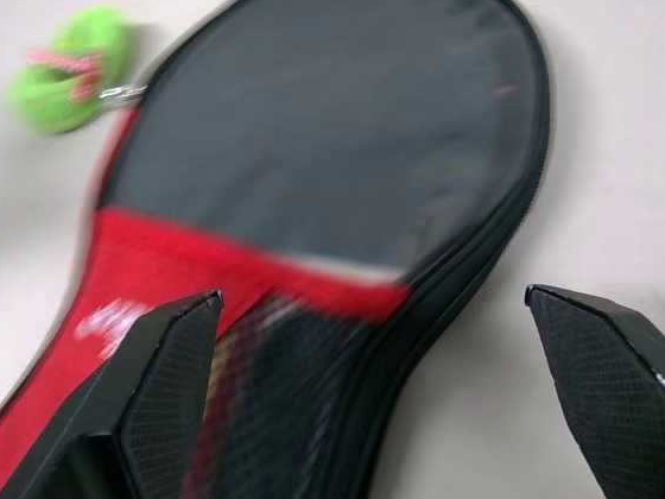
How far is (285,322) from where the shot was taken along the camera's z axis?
14.1cm

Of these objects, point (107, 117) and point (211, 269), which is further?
point (107, 117)

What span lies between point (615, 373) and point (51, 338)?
19.2 cm

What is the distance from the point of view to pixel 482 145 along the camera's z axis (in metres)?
0.171

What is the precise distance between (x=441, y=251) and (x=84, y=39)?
233 millimetres

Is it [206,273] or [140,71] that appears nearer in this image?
[206,273]

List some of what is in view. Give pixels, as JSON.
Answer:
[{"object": "mesh pocket", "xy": [296, 429]}]

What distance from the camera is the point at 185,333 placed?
81 mm

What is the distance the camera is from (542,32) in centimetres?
19.4

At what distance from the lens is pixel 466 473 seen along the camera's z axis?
0.405 ft

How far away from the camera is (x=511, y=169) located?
16.3 centimetres

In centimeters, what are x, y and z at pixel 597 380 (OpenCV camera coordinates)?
(4.5, 2.2, 7.9)

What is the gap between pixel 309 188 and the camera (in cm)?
17.8

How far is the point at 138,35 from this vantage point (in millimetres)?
262

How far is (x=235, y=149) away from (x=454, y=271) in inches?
4.17

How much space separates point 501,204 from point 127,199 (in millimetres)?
149

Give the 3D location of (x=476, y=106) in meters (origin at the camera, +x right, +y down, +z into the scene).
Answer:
(0.055, -0.054, 0.179)
